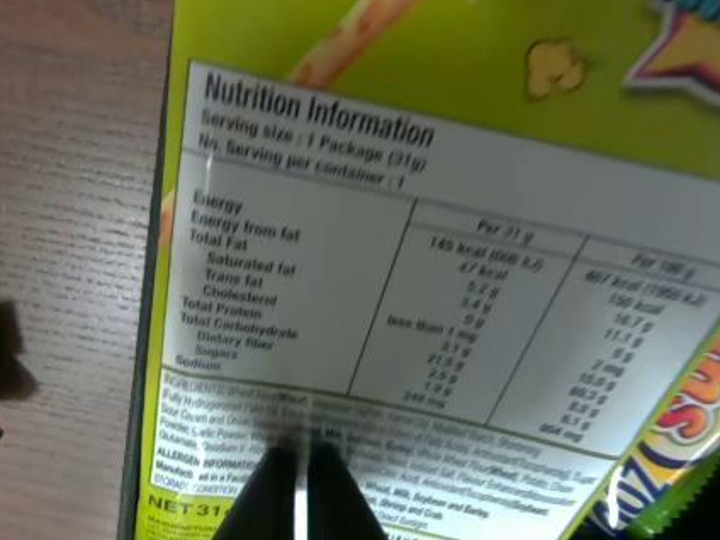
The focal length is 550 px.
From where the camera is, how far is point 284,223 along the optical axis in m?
0.071

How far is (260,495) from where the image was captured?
0.072 metres

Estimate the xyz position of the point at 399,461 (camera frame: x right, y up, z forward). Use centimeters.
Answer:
(0.6, -3.2, 9.3)

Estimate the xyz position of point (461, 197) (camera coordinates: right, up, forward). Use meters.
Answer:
(0.013, 0.009, 0.072)

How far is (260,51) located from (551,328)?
0.056 m

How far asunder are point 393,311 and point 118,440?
0.486 ft

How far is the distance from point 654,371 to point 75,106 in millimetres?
146

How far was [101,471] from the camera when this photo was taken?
0.189 m

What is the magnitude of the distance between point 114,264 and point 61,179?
0.029 m

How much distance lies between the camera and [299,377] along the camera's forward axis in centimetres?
8.3

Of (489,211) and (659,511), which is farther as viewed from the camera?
(659,511)

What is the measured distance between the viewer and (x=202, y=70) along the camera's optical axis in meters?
0.061

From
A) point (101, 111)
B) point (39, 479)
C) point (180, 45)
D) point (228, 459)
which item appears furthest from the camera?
point (39, 479)

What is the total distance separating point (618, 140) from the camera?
0.071 metres

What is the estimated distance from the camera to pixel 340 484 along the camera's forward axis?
76 mm

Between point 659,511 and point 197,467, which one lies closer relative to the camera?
point 197,467

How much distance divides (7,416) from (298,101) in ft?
0.581

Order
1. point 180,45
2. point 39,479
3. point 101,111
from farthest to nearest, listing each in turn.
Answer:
point 39,479 → point 101,111 → point 180,45

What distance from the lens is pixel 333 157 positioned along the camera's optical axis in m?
0.068

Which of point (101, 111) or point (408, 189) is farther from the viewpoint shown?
point (101, 111)

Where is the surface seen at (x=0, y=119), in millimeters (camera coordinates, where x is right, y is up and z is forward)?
(-99, 42, 142)

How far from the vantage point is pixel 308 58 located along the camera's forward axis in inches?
2.45

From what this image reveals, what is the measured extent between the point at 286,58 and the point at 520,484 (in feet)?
0.267
